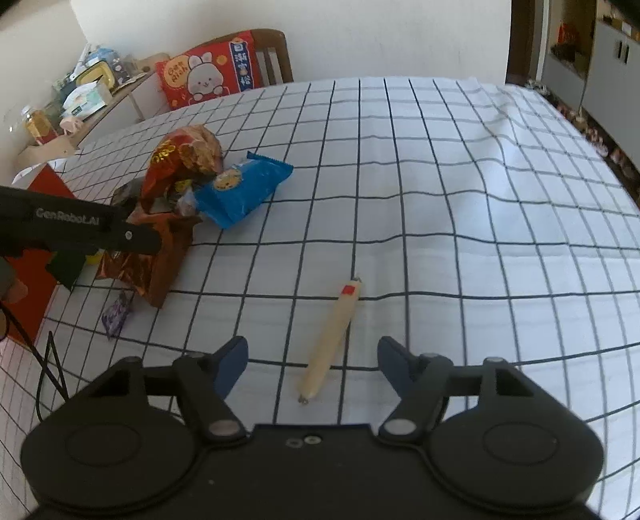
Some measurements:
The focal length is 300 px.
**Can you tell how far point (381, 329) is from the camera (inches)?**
roughly 7.0 in

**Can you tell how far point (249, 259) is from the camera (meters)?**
roughly 0.227 m

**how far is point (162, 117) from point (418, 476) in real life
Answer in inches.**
roughly 24.2 in

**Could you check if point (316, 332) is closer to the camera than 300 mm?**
yes

